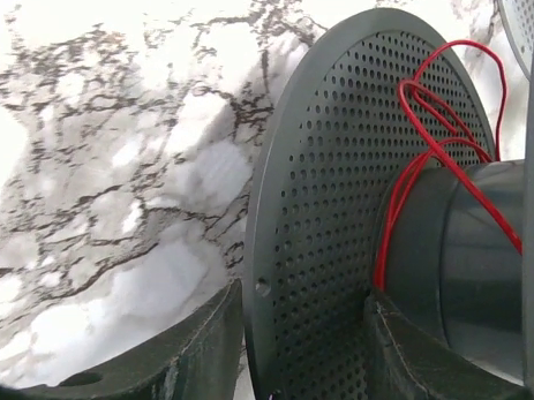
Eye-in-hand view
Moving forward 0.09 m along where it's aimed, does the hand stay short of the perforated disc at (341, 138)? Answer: no
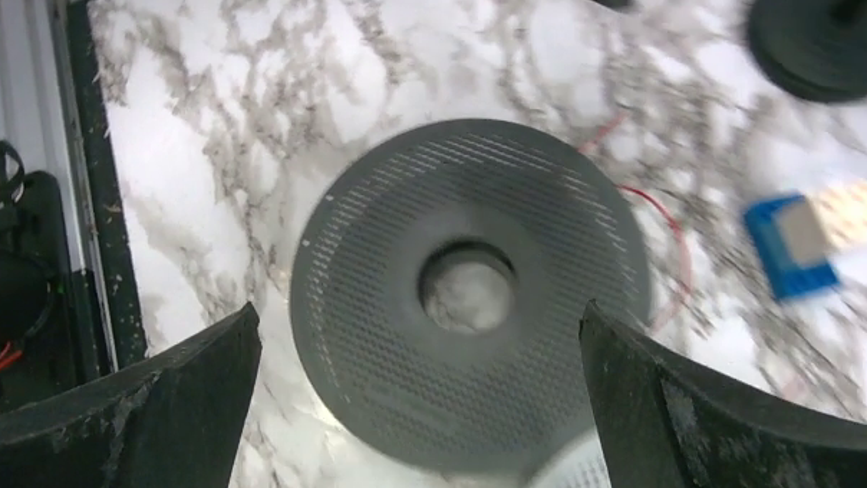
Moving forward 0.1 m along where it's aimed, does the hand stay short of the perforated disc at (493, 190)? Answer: yes
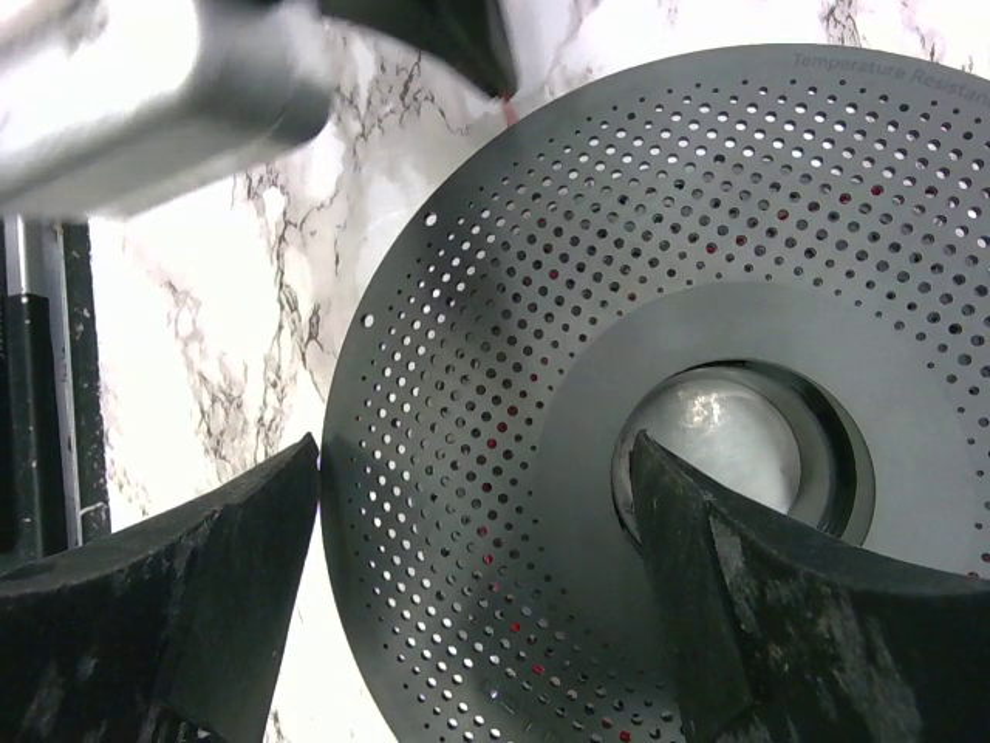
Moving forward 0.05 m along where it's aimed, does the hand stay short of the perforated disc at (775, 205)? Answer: no
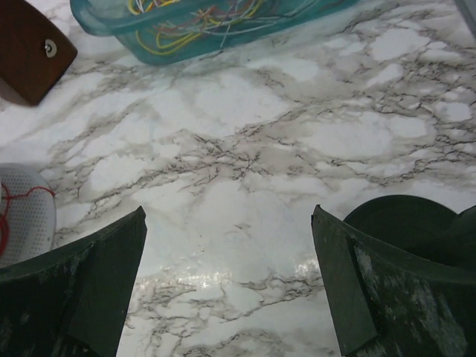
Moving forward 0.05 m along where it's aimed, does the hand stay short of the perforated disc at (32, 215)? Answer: yes
